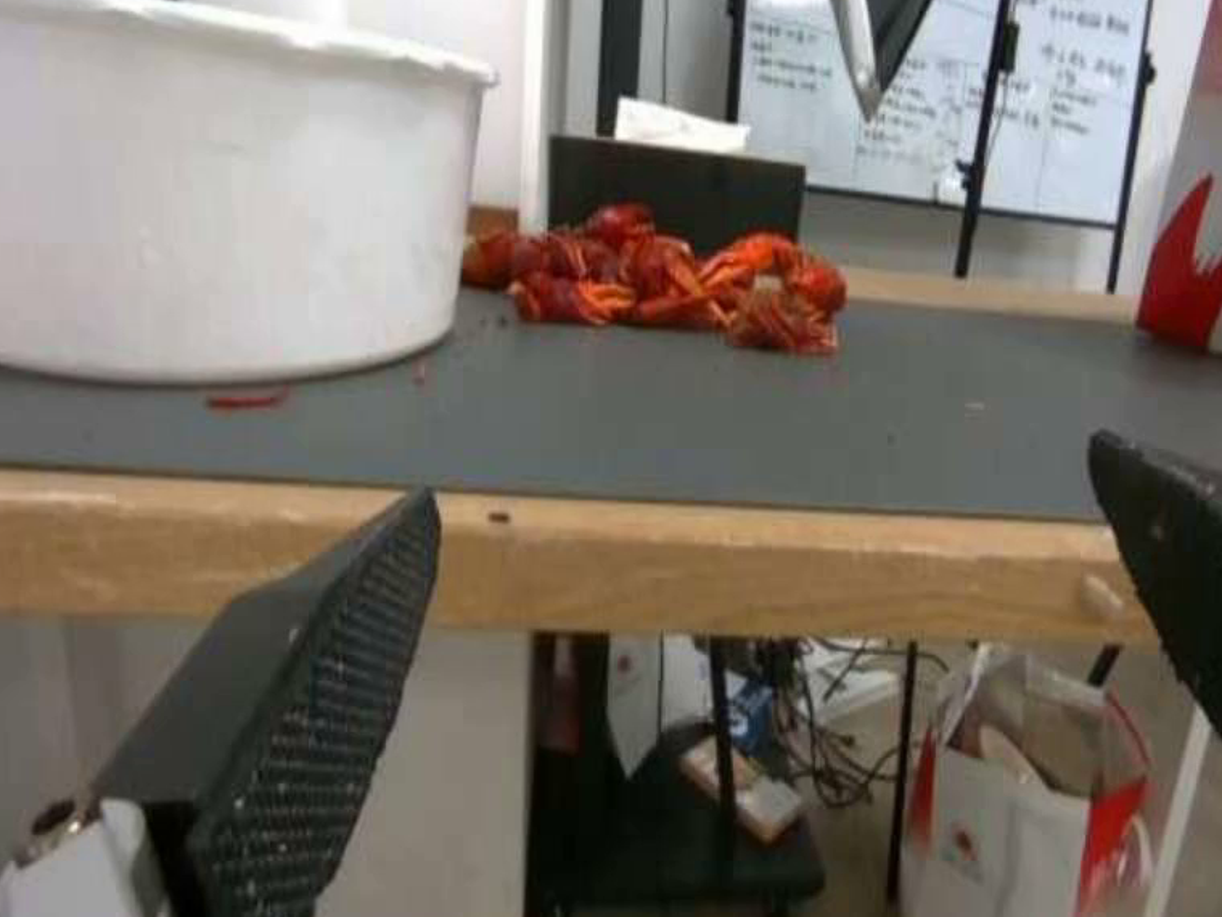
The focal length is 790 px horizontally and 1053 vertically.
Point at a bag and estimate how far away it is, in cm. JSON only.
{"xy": [1025, 830], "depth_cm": 98.3}
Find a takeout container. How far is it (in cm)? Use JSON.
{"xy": [177, 190], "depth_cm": 23.5}
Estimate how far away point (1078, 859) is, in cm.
95.2
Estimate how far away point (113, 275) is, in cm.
23.9
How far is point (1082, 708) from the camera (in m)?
1.10
